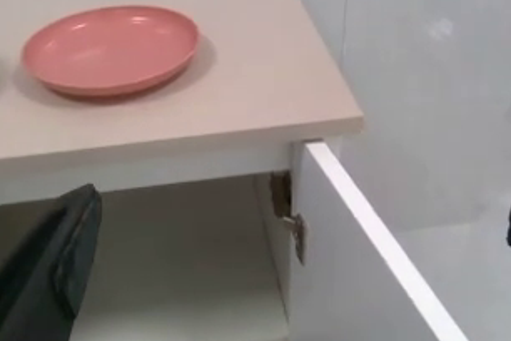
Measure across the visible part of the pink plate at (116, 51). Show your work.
True size ≈ 16.3 cm
Opposite edges: (22, 51), (194, 51)
Size in the image = 194 − 22 = 172 px
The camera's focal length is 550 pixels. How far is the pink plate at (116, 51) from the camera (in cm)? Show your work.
Depth = focal length × true size / size in the image = 550 × 16.3 / 172 = 52.1 cm
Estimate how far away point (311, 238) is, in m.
0.515
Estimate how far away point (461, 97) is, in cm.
123.8
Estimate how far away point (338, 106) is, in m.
0.464
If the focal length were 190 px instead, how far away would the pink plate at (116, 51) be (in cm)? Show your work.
Depth = focal length × true size / size in the image = 190 × 16.3 / 172 = 18.0 cm
